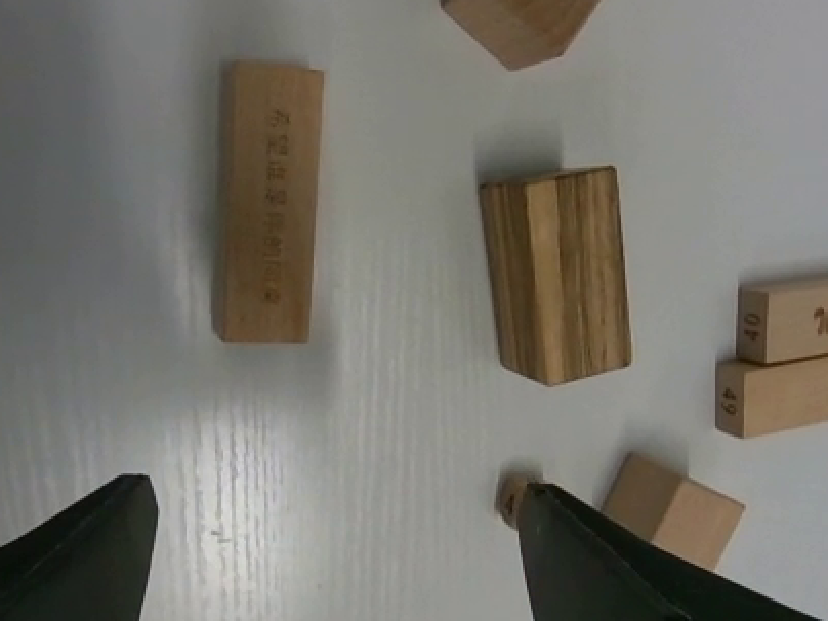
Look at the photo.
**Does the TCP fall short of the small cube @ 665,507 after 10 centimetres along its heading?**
nope

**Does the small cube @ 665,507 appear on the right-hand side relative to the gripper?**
yep

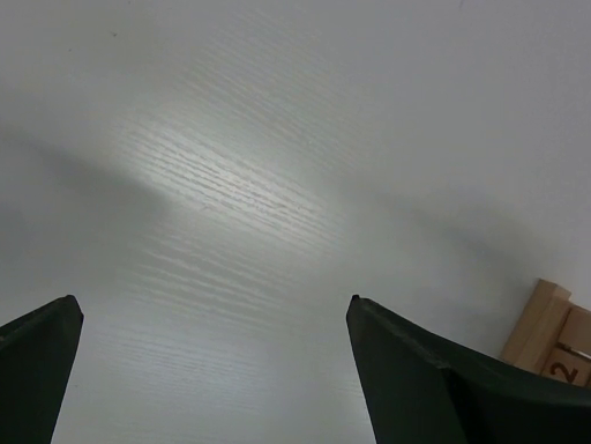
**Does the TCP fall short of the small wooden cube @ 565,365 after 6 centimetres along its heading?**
yep

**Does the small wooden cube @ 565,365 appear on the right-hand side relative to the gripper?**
yep

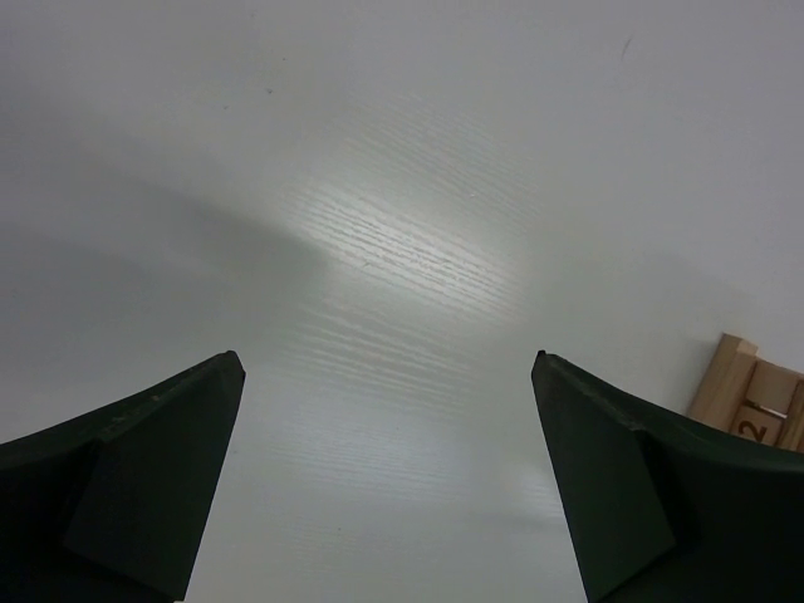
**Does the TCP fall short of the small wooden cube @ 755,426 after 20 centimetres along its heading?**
nope

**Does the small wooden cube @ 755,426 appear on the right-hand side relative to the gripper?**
yep

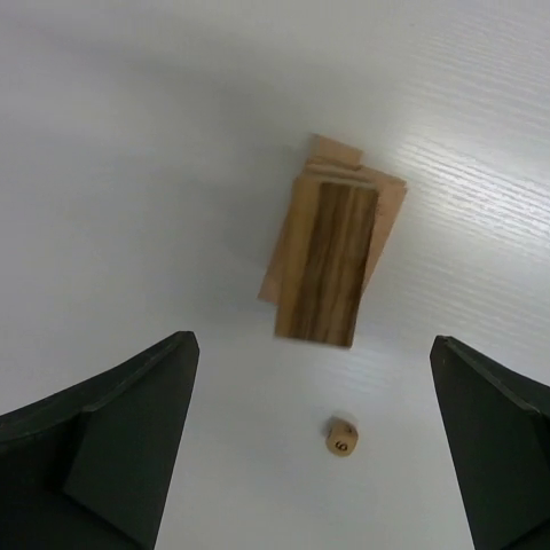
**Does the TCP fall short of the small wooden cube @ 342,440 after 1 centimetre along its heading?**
yep

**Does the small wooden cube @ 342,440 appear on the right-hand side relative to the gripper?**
yep

